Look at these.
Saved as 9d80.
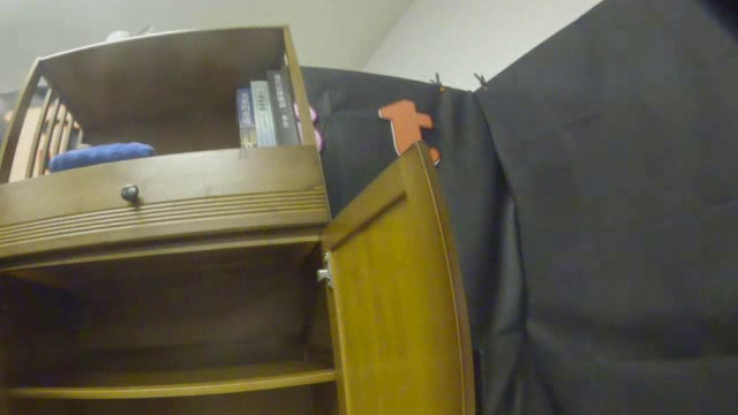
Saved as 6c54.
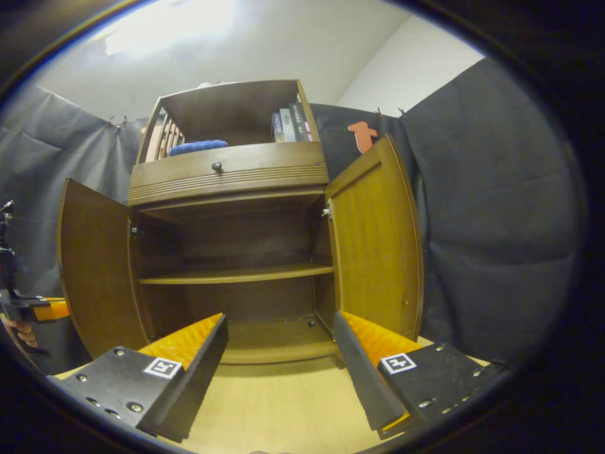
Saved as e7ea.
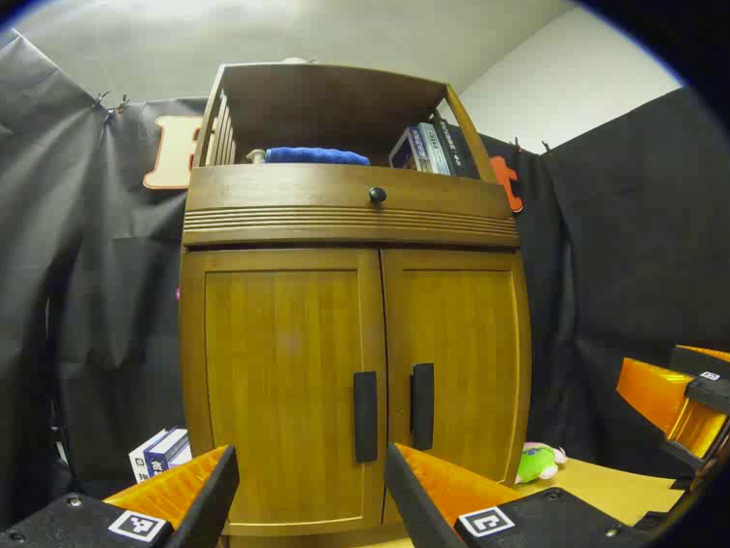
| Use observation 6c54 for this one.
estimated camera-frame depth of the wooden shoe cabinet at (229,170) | 17.4 inches |
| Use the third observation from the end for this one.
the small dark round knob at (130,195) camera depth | 16.4 inches |
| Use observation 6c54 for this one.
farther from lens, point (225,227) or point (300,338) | point (225,227) |
